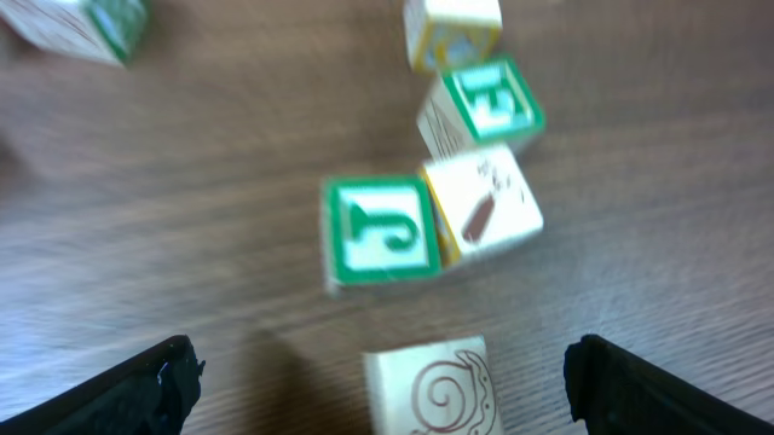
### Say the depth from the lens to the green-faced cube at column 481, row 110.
5.1 inches

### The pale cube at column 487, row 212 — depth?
4.6 inches

